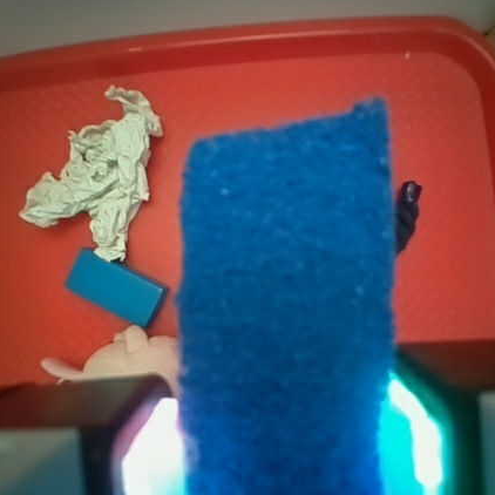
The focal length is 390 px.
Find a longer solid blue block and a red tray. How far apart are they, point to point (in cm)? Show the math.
Longer solid blue block: at (131, 296), depth ≈ 23.8 cm
Red tray: at (7, 313), depth ≈ 25.0 cm
Gap in the image plane ≈ 9.2 cm
Depth gap = 25.0 - 23.8 = 1.2 cm
Total distance = √(gap in the image plane² + depth gap²) = √(9.2² + 1.2²) = 9.3 cm
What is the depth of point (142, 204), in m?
0.250
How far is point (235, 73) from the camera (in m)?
0.255
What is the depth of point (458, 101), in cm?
25.6
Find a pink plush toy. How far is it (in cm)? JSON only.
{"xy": [135, 353], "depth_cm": 22.1}
